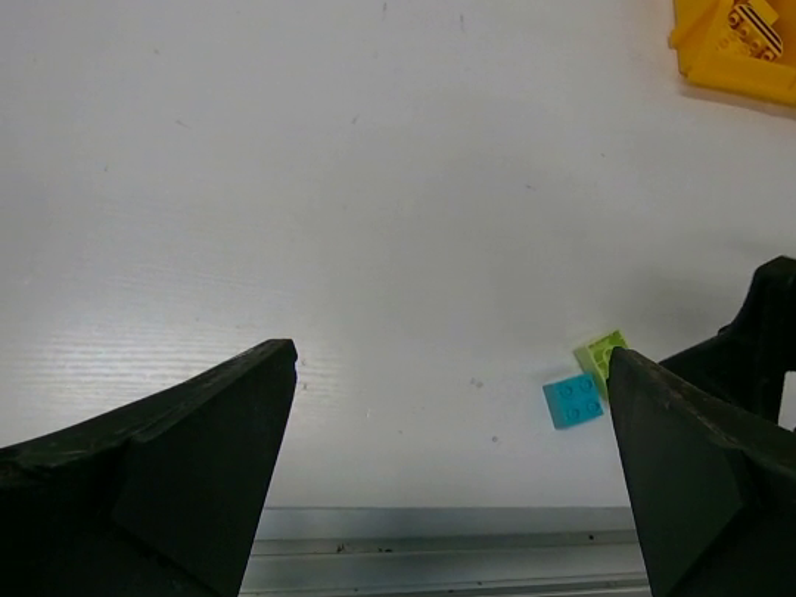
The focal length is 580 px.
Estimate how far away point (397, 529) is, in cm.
37.0
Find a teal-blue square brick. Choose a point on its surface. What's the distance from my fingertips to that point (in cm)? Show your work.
Where the fingertips would meet: pixel (448, 358), depth ≈ 14.9 cm
Teal-blue square brick: pixel (575, 403), depth ≈ 40.3 cm
Forward = object depth - fingertip depth = 40.3 - 14.9 = 25.4 cm
Right of the fingertips ≈ 7.8 cm
Down from the fingertips ≈ 5.9 cm
Total distance = sqrt(forward^2 + right^2 + down^2) = sqrt(25.4^2 + 7.8^2 + 5.9^2) = 27.2 cm
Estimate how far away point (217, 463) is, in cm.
10.6
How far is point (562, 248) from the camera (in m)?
0.450
